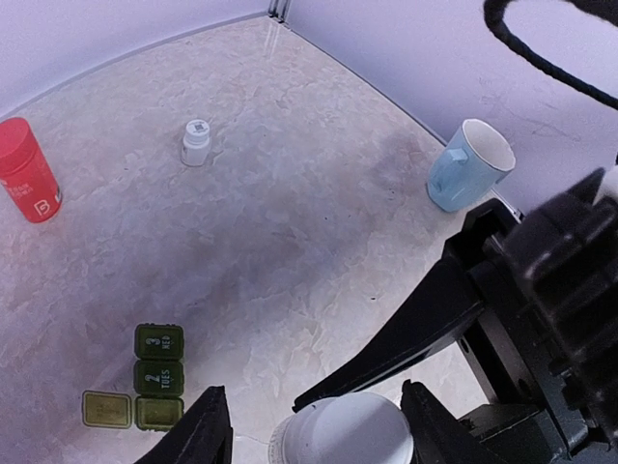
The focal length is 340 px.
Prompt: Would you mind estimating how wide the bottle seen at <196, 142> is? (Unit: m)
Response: 0.029 metres

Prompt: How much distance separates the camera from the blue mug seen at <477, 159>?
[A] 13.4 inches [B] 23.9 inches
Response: [A] 13.4 inches

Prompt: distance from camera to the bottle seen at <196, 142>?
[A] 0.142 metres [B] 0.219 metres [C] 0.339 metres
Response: [C] 0.339 metres

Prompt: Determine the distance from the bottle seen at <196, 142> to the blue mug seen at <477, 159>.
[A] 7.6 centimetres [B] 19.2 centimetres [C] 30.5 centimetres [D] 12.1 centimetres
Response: [C] 30.5 centimetres

